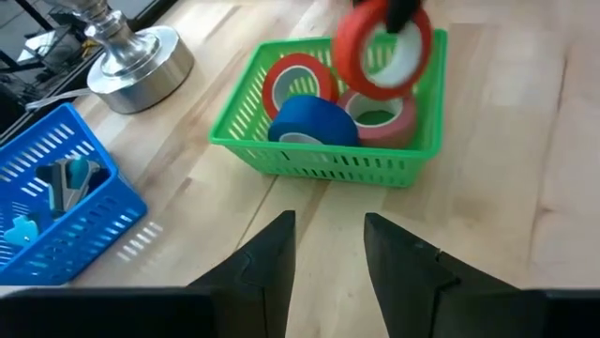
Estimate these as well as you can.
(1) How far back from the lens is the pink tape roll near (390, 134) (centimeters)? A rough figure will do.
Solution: 21 cm
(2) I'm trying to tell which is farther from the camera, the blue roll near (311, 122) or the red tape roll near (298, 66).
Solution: the red tape roll
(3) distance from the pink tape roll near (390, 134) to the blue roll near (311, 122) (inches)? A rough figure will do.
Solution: 2 in
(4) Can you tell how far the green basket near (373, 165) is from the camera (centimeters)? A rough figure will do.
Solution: 19 cm
